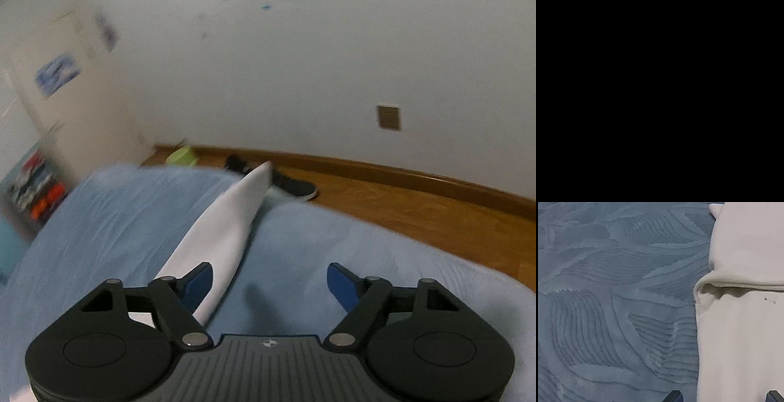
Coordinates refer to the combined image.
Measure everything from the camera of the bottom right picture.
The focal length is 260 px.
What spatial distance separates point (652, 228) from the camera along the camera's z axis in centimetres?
38.7

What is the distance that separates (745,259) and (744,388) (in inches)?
5.45

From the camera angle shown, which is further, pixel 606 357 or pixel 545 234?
pixel 545 234

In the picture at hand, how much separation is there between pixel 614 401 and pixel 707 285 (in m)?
0.131

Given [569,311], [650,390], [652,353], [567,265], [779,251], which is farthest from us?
[567,265]

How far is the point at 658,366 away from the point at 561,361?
0.101 metres

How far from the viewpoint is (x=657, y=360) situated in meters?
0.213

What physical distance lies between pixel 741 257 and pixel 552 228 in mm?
442

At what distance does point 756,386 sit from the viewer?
0.161 metres

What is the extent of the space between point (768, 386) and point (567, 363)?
0.179 m

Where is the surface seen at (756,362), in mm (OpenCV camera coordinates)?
(67, 43, 175)

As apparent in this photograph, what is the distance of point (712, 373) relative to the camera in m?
0.178

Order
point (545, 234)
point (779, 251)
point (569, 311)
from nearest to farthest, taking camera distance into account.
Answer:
point (779, 251)
point (569, 311)
point (545, 234)

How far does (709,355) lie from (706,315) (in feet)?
0.149

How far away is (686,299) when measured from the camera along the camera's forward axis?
255mm

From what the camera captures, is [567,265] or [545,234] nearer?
[567,265]

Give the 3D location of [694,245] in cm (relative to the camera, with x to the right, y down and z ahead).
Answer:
(4.0, -7.0, 32.4)

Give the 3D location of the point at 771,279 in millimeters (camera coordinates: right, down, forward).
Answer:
(99, -22, 227)

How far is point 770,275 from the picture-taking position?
23.0cm

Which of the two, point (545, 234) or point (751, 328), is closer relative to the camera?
point (751, 328)

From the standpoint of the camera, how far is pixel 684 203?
42.6 centimetres

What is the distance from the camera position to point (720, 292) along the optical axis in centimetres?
24.0

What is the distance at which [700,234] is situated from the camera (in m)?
0.340
